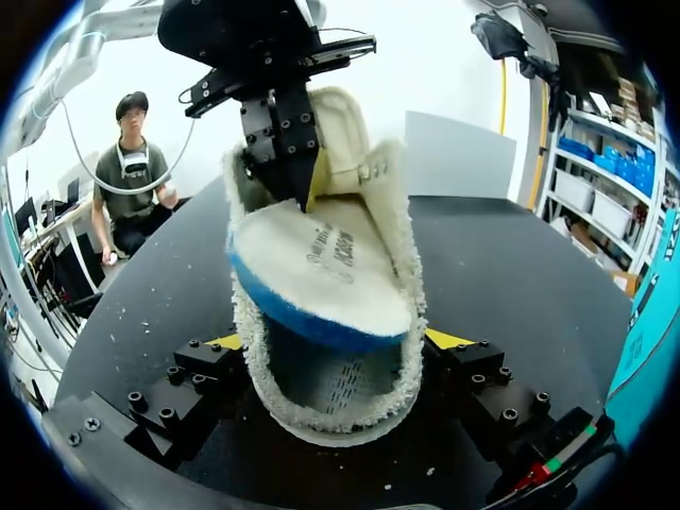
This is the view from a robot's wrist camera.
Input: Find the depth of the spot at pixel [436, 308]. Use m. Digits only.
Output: 0.143
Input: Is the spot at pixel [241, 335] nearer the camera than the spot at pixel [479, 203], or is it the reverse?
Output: spot at pixel [241, 335]
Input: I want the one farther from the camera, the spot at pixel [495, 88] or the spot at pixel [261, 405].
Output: spot at pixel [495, 88]
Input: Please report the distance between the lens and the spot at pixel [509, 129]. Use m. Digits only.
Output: 1.042
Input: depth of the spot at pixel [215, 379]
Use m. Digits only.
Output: 0.061
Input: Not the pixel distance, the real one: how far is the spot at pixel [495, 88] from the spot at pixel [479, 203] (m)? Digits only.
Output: 1.659
